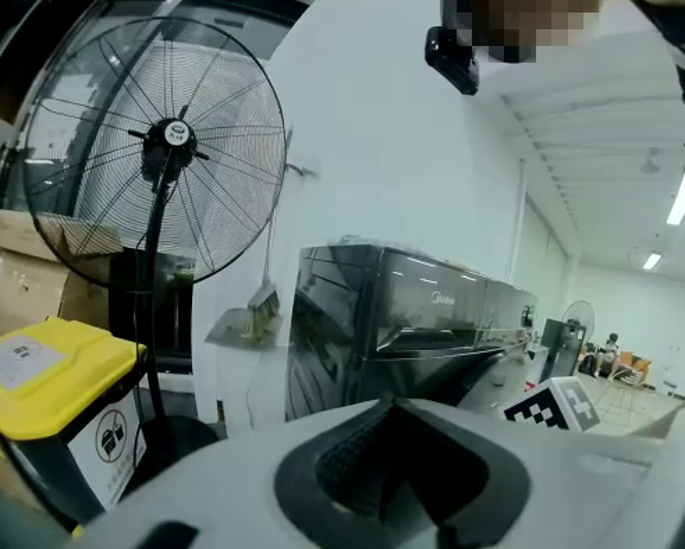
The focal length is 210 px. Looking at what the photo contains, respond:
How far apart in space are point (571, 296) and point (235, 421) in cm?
619.9

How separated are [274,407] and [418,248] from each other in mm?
1095

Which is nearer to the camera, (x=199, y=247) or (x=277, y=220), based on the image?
(x=199, y=247)

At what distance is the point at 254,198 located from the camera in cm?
75.7

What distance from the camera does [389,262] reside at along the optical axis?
232 millimetres

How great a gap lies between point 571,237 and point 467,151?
3.873 metres

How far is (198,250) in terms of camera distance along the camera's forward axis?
0.743 m

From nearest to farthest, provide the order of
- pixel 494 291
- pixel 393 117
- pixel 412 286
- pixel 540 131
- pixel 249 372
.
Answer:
pixel 412 286 → pixel 494 291 → pixel 249 372 → pixel 393 117 → pixel 540 131

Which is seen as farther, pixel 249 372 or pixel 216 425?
pixel 216 425

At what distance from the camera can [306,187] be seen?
0.922m

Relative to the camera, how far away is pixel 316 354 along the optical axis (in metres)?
0.384

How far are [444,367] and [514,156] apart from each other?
2.466 m

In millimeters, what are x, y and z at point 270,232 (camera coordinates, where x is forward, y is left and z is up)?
(834, 283, 168)

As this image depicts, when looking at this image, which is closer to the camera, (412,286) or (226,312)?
(412,286)

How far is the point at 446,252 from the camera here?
1297 millimetres

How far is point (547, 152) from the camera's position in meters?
1.521

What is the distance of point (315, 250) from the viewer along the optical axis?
0.483m

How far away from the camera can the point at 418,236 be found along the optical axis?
1187mm

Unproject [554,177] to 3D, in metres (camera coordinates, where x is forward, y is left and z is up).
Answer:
(1.803, -2.671, 1.404)

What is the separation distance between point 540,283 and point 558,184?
5.248 ft

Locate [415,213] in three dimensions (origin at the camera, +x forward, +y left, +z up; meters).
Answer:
(1.161, -0.414, 0.362)

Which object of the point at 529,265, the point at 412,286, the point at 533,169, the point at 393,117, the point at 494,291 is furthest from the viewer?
the point at 529,265

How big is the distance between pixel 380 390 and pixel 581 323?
3887 millimetres
